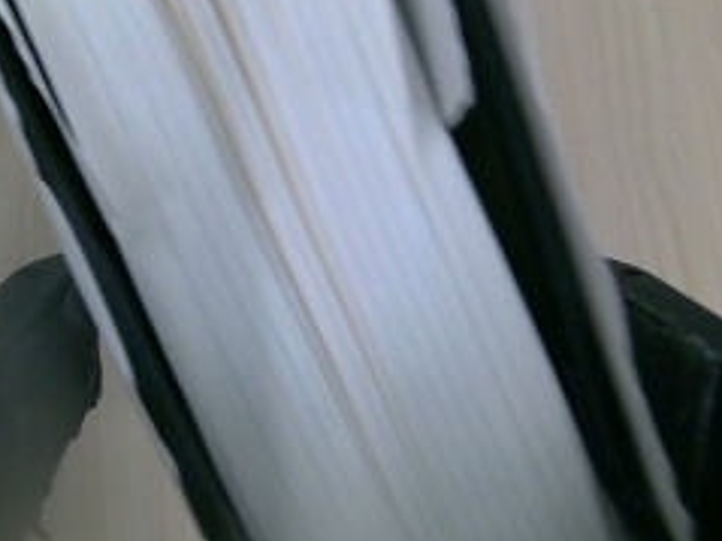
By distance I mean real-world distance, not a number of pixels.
### I'd like to know the distance between the spot at pixel (641, 58) and the spot at pixel (675, 19). Reply in plain English.
The spot at pixel (641, 58) and the spot at pixel (675, 19) sit about 2.8 centimetres from each other.

### I'd like to know the distance between the spot at pixel (70, 95) and the spot at pixel (587, 52). Reply in plain English.
The spot at pixel (70, 95) and the spot at pixel (587, 52) sit about 29.1 centimetres from each other.

### I'd like to know the distance between the spot at pixel (131, 497) and the spot at pixel (660, 49). Reply in plain English.
The spot at pixel (131, 497) and the spot at pixel (660, 49) sit about 31.2 centimetres from each other.

### Which sits in front relative to the camera, the spot at pixel (70, 95) or the spot at pixel (131, 497)? Reply in plain English.
Checking the spot at pixel (70, 95) against the spot at pixel (131, 497), the one with less depth is the spot at pixel (70, 95).

### Range to the spot at pixel (584, 34)? Reply in plain English.
Looking through the camera, the spot at pixel (584, 34) is about 32.4 centimetres away.

